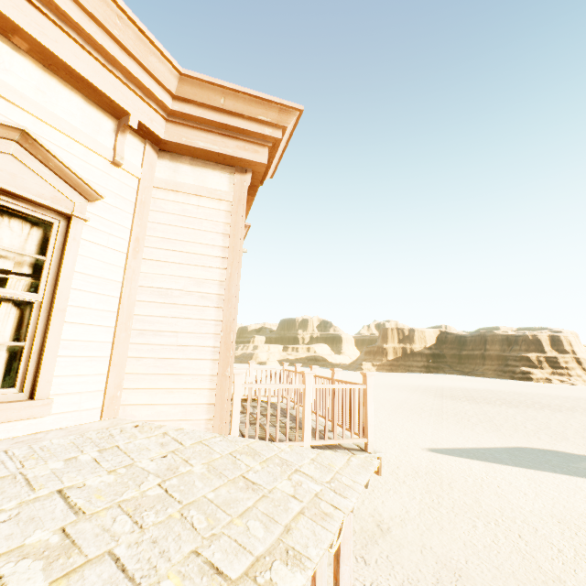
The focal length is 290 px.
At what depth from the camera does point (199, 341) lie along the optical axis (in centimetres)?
349

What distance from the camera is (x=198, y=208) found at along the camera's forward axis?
378cm

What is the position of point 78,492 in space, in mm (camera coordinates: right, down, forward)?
(-1451, 1346, 1980)

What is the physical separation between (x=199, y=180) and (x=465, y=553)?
10336mm

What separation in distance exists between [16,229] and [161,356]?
5.80 ft

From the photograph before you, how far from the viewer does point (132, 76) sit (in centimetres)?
313

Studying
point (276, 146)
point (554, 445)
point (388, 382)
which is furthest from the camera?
point (388, 382)

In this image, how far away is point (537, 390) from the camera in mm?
53812

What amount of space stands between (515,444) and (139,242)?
22568 millimetres

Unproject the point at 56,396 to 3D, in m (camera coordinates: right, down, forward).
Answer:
(-2.12, 0.93, 2.63)

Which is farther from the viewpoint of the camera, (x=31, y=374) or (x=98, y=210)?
(x=98, y=210)

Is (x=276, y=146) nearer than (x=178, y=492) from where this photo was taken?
No

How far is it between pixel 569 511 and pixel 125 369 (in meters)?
14.2

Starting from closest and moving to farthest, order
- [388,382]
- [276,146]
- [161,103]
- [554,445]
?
1. [161,103]
2. [276,146]
3. [554,445]
4. [388,382]

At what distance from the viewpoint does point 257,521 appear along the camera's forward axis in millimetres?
2174

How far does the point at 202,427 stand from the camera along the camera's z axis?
131 inches

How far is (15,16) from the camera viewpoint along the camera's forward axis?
2.34m

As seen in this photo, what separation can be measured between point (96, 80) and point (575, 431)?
3159 centimetres

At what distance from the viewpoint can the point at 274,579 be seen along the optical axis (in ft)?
5.72

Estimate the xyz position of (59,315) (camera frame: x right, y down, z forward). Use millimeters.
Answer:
(-2121, 203, 2656)

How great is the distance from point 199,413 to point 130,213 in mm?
2422

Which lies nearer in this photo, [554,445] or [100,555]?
[100,555]

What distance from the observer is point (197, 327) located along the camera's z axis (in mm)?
3512
